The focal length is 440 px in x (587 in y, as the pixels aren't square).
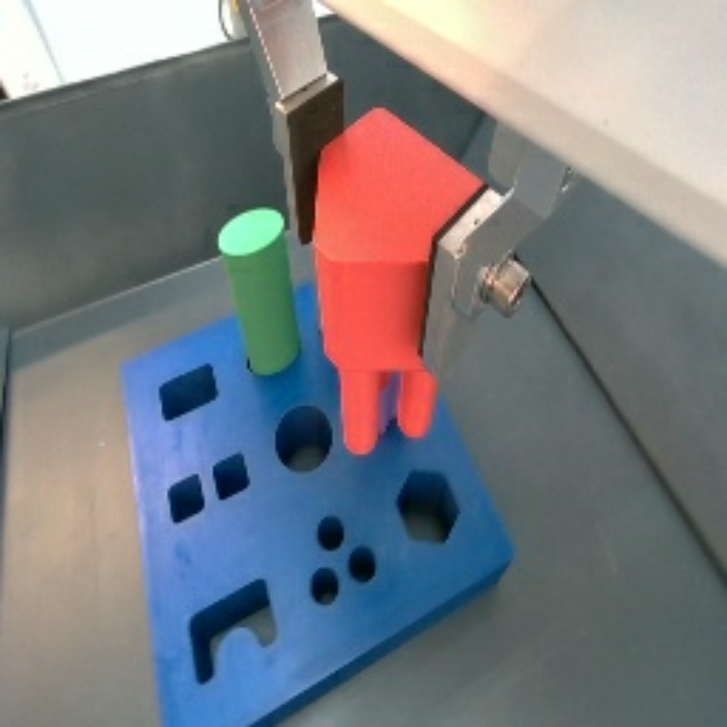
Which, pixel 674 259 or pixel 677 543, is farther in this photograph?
pixel 674 259

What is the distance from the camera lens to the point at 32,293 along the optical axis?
433 mm

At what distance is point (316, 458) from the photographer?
1.225 ft

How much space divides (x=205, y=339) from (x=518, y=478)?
0.275 metres

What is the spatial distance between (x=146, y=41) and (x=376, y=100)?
0.241 meters

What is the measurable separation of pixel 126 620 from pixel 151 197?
288mm

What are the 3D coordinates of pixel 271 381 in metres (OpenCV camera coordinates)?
(-0.067, 0.011, 0.352)

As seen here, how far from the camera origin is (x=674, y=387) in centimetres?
35.7

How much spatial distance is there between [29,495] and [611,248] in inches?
20.89

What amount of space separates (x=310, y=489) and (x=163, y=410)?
13.0 cm

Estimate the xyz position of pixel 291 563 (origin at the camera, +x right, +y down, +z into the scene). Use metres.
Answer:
(-0.042, 0.099, 0.290)

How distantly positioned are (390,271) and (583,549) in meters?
0.304

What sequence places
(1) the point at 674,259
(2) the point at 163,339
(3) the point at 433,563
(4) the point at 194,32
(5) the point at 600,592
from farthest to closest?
(4) the point at 194,32 > (2) the point at 163,339 > (1) the point at 674,259 > (5) the point at 600,592 > (3) the point at 433,563

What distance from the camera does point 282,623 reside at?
0.900 feet

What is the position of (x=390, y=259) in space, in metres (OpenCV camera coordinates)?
(0.009, -0.021, 0.118)

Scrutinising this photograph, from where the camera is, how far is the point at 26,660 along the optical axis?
0.311 m

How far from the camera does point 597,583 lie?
1.080ft

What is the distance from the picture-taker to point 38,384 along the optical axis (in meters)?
0.413

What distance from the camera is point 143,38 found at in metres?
0.450

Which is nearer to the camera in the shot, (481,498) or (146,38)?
(481,498)

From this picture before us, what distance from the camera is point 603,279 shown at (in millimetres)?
403

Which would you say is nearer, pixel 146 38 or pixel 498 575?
pixel 498 575

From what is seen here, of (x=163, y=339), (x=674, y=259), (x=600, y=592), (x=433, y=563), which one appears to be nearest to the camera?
(x=433, y=563)
